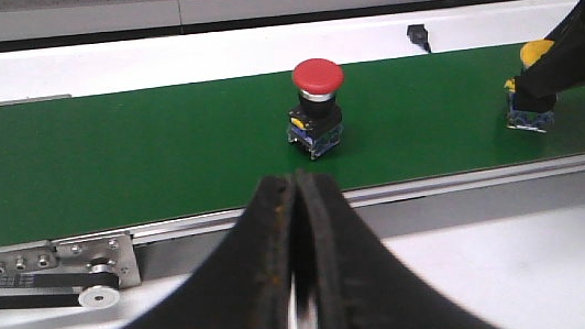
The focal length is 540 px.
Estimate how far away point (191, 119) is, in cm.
46.2
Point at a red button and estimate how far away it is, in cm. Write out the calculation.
Position in the image: (319, 77)
Endpoints: (293, 76), (343, 76)
Apparent size = 343 - 293 = 50 px
Actual size ~ 3.6 cm
Distance = focal length * actual size / apparent size = 540 * 3.6 / 50 = 38.9 cm
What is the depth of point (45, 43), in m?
0.65
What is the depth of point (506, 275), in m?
0.43
